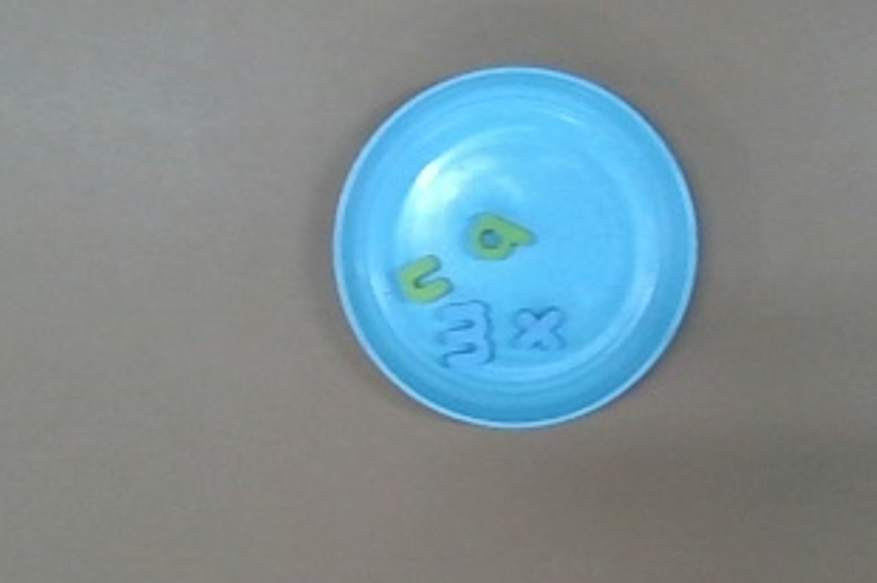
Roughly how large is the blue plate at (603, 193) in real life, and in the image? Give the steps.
True size: about 20.0 cm
Edge pixels: (335, 249), (697, 249)
Size in pixels = 697 - 335 = 362 px
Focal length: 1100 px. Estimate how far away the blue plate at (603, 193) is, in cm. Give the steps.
Depth = focal length * true size / size in pixels = 1100 * 20.0 / 362 = 60.8 cm
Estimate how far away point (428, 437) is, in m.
0.643
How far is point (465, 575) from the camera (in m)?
0.653
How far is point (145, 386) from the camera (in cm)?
63.8
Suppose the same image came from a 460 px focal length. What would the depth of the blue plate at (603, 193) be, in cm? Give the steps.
Depth = focal length * true size / size in pixels = 460 * 20.0 / 362 = 25.4 cm
